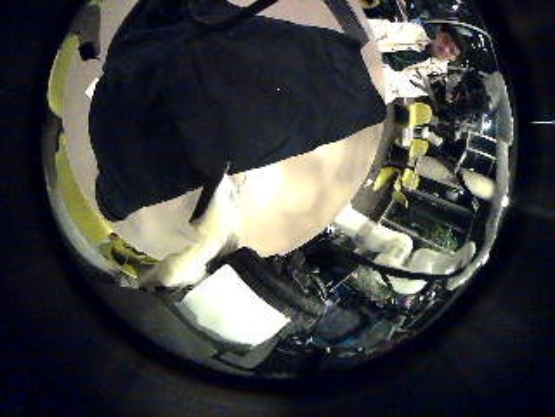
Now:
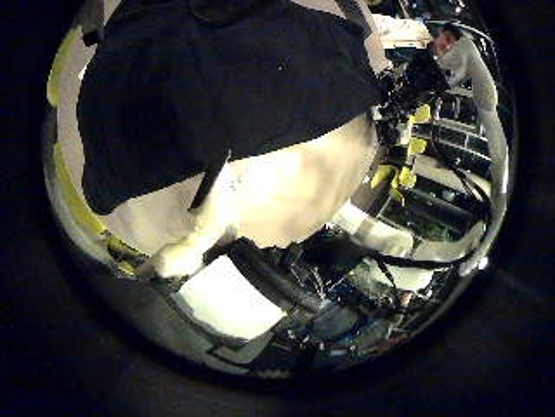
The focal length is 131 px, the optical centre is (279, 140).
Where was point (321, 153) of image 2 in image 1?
[321, 160]
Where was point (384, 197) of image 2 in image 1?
[387, 199]
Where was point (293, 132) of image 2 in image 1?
[293, 145]
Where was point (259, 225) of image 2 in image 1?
[260, 230]
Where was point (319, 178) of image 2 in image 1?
[319, 184]
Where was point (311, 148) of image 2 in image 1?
[310, 156]
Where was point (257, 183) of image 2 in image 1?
[258, 191]
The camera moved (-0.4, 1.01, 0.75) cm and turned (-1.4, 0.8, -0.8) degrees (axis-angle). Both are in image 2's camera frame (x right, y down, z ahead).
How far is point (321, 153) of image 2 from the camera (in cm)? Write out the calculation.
Match in image 1: (321, 160)
Lens distortion: small
Without the rotation = (321, 160) rotated by (1.4, -0.8, 0.8) degrees = (319, 157)
Parallax in y = 157 - 153 = 4 px, too small to triangulate
Depth ≈ 25.4 cm
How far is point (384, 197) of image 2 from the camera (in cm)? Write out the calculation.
Match in image 1: (387, 199)
Lens distortion: too large to triangulate
Depth ≈ 293.1 cm
